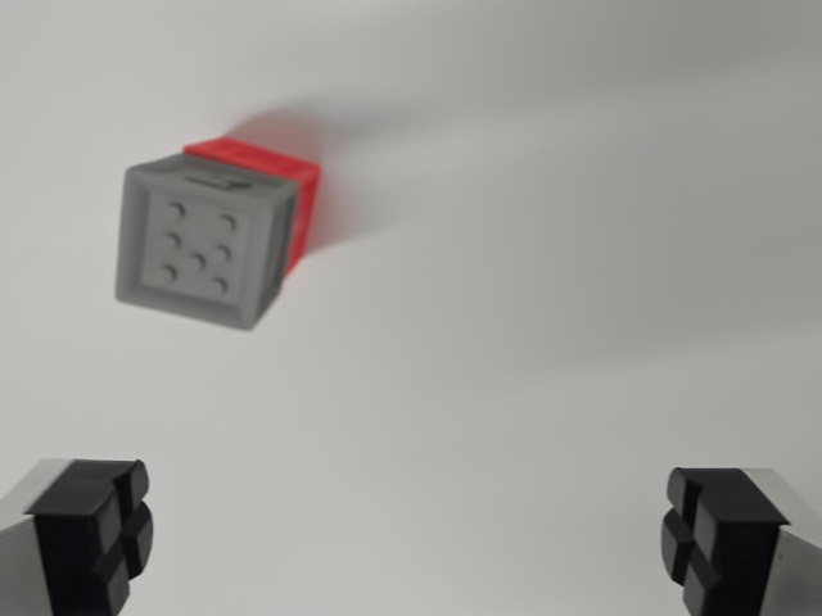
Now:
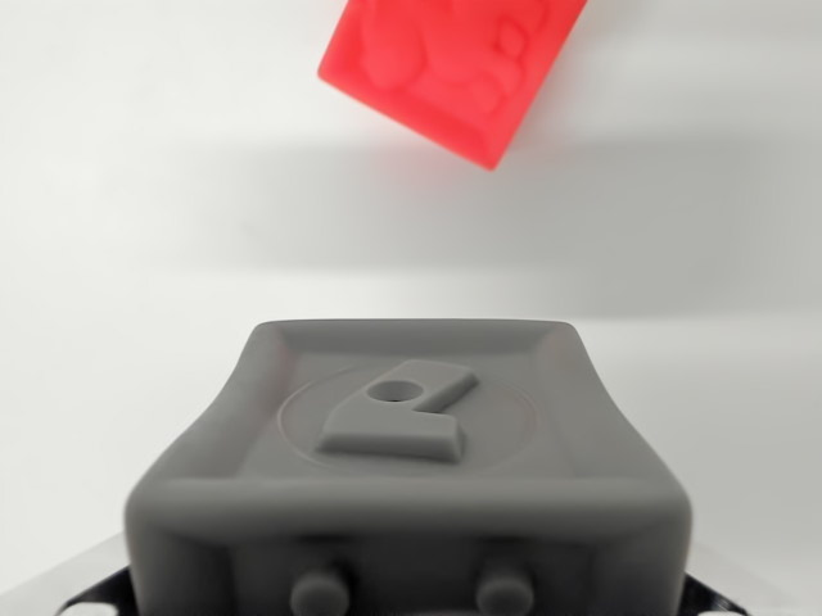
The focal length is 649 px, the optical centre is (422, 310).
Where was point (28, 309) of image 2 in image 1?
[54, 403]
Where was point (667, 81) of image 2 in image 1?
[401, 192]
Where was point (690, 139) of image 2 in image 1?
[426, 223]
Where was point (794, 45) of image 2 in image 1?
[473, 155]
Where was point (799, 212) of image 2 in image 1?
[511, 252]
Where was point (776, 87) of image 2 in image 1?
[470, 182]
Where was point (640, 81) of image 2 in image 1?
[384, 196]
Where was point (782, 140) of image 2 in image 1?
[485, 212]
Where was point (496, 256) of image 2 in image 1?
[329, 316]
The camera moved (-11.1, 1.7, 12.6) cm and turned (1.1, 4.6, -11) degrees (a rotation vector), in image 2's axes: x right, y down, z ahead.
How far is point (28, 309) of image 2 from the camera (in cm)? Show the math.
Same point in image 1: (54, 403)
Lens distortion: small
Corrected for the turn = (54, 403) rotated by (-1.1, -4.6, 11) degrees = (-32, 340)
Disparity in x = -32 − 28 = -60 px
Pixels from centre = -32 − 422 = -454 px
Depth = (focal length × move right − pixels from centre × move ahead) / disparity = (649 × (-11.1) − (-454) × 12.6) / (-60) = (-7203.9 − (-5720.4)) / (-60) = -1483.5 / (-60) = 24.7 cm
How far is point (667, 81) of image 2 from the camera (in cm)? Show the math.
Same point in image 1: (401, 192)
Lens distortion: small
Corrected for the turn = (401, 192) rotated by (-1.1, -4.6, 11) degrees = (371, 197)
Disparity in x = 371 − 667 = -296 px
Pixels from centre = 371 − 422 = -51 px
Depth = (focal length × move right − pixels from centre × move ahead) / disparity = (649 × (-11.1) − (-51) × 12.6) / (-296) = (-7203.9 − (-642.6)) / (-296) = -6561.3 / (-296) = 22.2 cm
